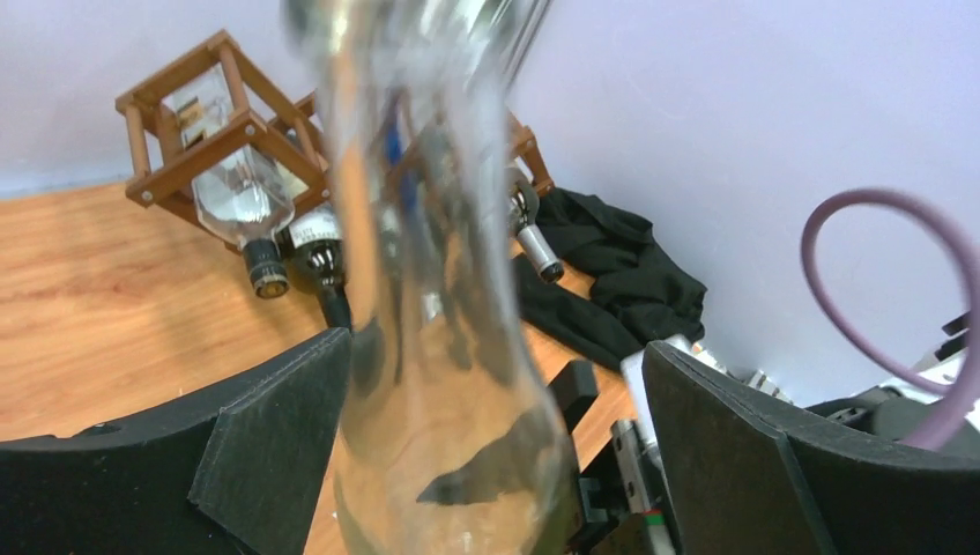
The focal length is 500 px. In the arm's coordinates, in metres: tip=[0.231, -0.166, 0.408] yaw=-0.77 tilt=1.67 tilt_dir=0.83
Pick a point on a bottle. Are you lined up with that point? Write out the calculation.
Bottle: pixel (243, 201)
Where the gripper would land, going straight down: below the image
Offset right in the image ≈ -0.165 m
Offset up in the image ≈ 0.271 m
Image right, in the arm's axes = (cos(yaw), sin(yaw)) = (cos(-0.77), sin(-0.77)) = (0.718, -0.696)
Image up, in the arm's axes = (-sin(yaw), cos(yaw)) = (0.696, 0.718)
Move = offset right × image right + offset up × image up = -0.165 × (0.718, -0.696) + 0.271 × (0.696, 0.718) = (0.070, 0.309) m
Goal = tip + move = (0.231, -0.166) + (0.070, 0.309) = (0.301, 0.143) m
Distance to move = √(0.070² + 0.309²) = 0.317 m
Lined up (within 0.02 m)? 0.317 ≥ 0.02, so no
